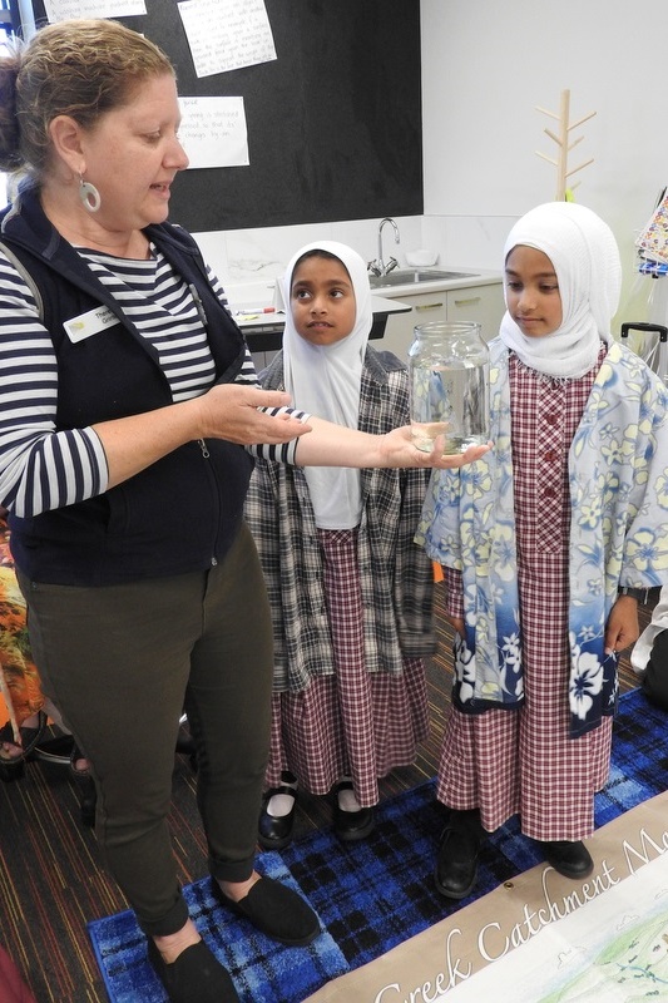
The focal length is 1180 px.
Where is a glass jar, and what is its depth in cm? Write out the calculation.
Pixel: (449, 386)
Edge pixels: (448, 322), (450, 454)
Size in the image = sqrt((450 - 448)^2 + (454 - 322)^2) = 132 px
Real size: about 22.3 cm
Depth = focal length * real size / size in the image = 1180 * 22.3 / 132 = 199.3 cm
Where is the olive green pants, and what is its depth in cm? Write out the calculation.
Pixel: (147, 698)
Edge pixels: (154, 582), (181, 924)
Size in the image = sqrt((181 - 154)^2 + (924 - 582)^2) = 343 px
Real size: about 59.6 cm
Depth = focal length * real size / size in the image = 1180 * 59.6 / 343 = 205.0 cm
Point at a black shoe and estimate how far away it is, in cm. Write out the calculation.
Pixel: (273, 912)
Edge pixels: (211, 883), (318, 932)
Size in the image = sqrt((318 - 211)^2 + (932 - 883)^2) = 118 px
Real size: about 23.6 cm
Depth = focal length * real size / size in the image = 1180 * 23.6 / 118 = 236.0 cm
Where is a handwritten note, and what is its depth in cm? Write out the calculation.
Pixel: (214, 132)
Edge pixels: (191, 98), (237, 166)
Size in the image = sqrt((237 - 191)^2 + (166 - 98)^2) = 82 px
Real size: about 34.1 cm
Depth = focal length * real size / size in the image = 1180 * 34.1 / 82 = 490.7 cm
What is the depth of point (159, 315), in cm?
191.2
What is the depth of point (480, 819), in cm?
255.3
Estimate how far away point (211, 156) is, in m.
4.94
